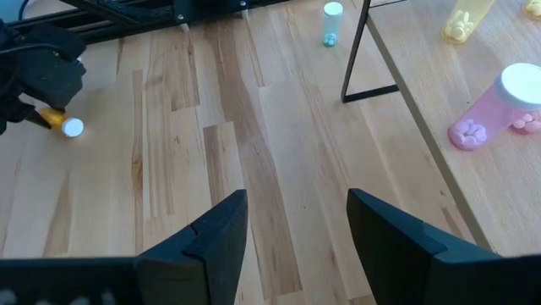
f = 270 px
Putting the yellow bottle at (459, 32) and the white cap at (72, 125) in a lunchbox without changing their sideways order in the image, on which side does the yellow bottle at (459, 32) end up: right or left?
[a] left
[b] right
b
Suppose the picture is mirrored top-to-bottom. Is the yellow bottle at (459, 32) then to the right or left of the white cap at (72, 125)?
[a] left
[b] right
b
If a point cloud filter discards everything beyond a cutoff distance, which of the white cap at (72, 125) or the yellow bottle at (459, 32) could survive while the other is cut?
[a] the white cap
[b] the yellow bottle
b
